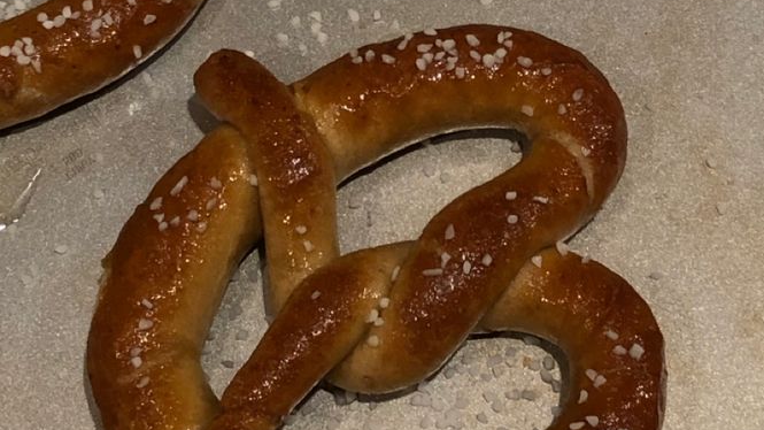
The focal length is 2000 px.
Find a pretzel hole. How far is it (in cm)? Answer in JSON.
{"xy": [435, 413], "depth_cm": 46.6}
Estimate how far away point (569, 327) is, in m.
0.457
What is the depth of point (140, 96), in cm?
50.0
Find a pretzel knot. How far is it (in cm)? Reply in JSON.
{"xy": [377, 284], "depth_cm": 45.4}
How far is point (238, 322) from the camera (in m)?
0.475
